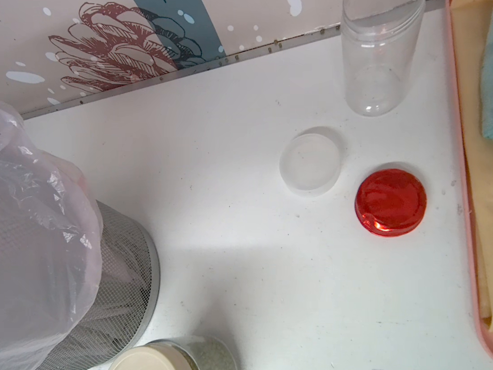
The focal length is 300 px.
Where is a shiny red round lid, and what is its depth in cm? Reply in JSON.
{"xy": [392, 195], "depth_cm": 29.8}
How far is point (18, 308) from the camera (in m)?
0.187
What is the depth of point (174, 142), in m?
0.434
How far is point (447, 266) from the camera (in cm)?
27.7
